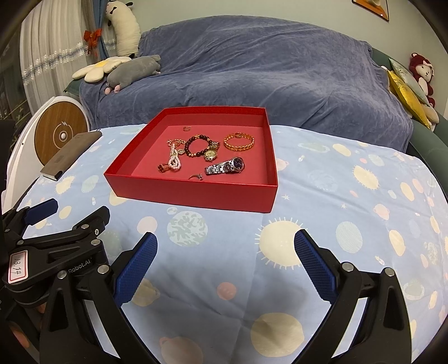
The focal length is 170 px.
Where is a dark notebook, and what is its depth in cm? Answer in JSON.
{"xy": [81, 142], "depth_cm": 37.7}
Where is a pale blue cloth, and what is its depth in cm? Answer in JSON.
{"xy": [329, 193], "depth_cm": 22.9}
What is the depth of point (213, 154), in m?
0.297
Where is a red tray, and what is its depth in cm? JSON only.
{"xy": [246, 195], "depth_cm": 19.6}
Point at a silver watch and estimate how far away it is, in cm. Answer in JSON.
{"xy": [234, 166], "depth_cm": 26.3}
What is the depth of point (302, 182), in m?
0.248
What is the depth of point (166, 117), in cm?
38.4
